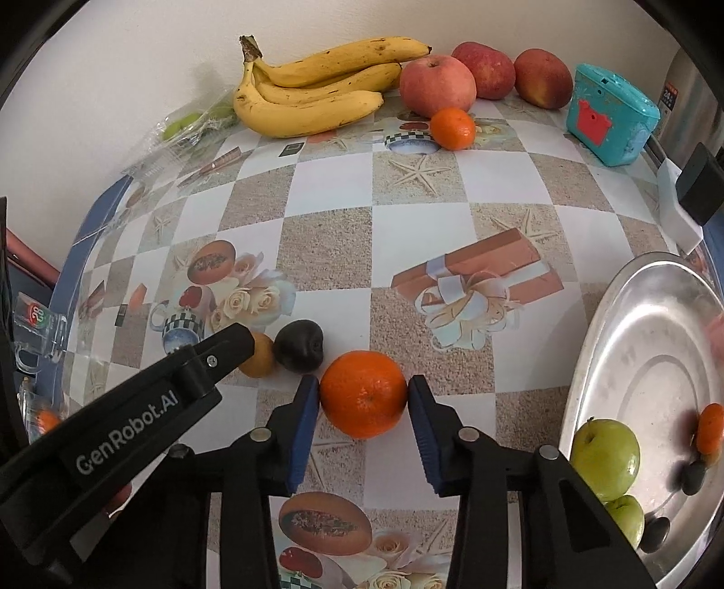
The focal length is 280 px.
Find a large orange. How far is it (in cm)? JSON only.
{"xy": [363, 387], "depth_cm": 10.9}
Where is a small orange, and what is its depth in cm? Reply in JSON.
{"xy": [451, 125], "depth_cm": 16.3}
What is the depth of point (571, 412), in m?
0.086
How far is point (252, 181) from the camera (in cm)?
22.0
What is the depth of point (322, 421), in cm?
13.8
